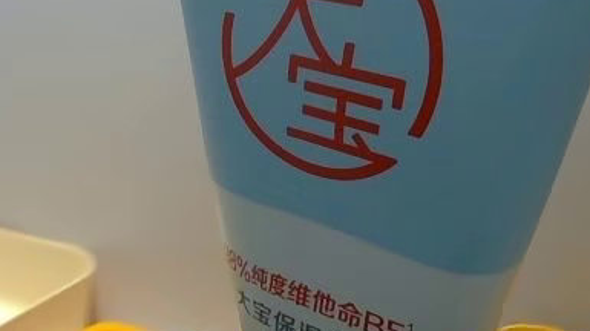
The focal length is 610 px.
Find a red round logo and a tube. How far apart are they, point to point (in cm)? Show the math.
Red round logo: at (331, 143), depth ≈ 8.8 cm
Tube: at (400, 2), depth ≈ 7.4 cm
Offset in the image plane ≈ 1.8 cm
Depth offset = 8.8 − 7.4 = 1.4 cm
Total distance = √(offset in the image plane² + depth offset²) = √(1.8² + 1.4²) = 2.3 cm
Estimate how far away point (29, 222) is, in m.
0.555
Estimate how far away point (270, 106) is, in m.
0.089
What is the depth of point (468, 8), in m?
0.073
